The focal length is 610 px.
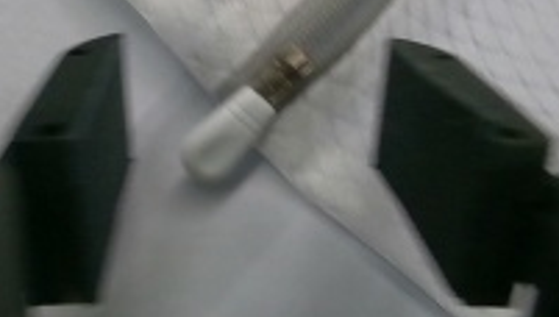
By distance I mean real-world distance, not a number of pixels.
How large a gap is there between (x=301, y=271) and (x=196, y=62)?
4.7 centimetres

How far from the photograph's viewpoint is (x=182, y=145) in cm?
12.1

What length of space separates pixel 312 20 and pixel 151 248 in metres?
0.059

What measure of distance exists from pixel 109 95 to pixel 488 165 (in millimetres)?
53

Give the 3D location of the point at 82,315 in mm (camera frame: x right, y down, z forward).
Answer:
(-37, 29, 111)

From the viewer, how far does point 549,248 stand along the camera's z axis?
0.241ft

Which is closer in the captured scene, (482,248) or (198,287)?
(482,248)

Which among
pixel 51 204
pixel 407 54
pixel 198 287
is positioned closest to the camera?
pixel 51 204

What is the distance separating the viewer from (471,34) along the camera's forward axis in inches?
5.31

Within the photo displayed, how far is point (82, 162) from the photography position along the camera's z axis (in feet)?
0.243

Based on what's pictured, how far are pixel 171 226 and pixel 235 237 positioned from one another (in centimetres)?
1.3

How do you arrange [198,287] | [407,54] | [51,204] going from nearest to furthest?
[51,204] < [407,54] < [198,287]

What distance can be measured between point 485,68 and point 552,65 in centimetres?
1.9

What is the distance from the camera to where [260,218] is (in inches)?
4.78

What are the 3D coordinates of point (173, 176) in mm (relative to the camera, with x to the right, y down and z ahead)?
(-21, 4, 120)

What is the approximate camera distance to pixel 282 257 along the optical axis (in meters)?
0.121

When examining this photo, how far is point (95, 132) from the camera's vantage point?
0.081 metres

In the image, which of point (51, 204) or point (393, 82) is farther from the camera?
point (393, 82)

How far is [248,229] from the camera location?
0.121 metres

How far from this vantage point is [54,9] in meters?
0.123

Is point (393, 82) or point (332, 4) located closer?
point (393, 82)

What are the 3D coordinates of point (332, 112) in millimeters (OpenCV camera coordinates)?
(10, -10, 125)

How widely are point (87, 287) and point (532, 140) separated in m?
0.059
